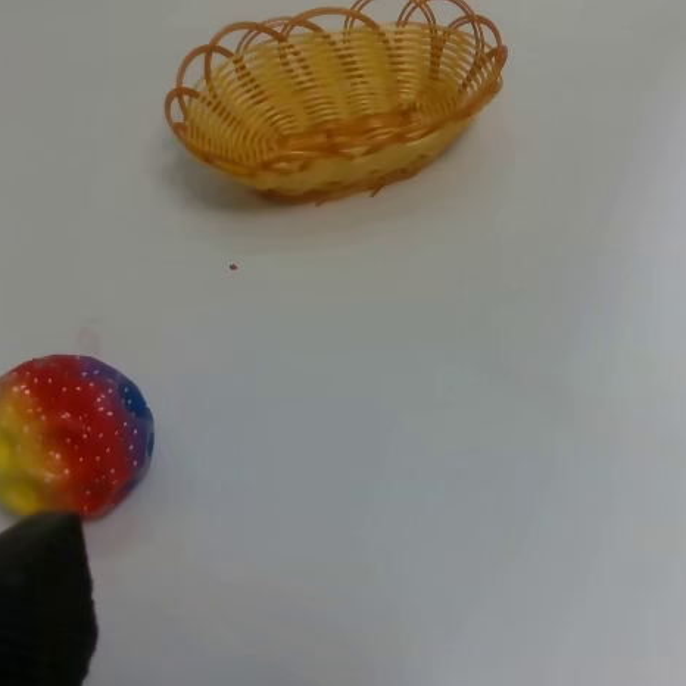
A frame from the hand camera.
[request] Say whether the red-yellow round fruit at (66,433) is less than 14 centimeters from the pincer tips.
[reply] No.
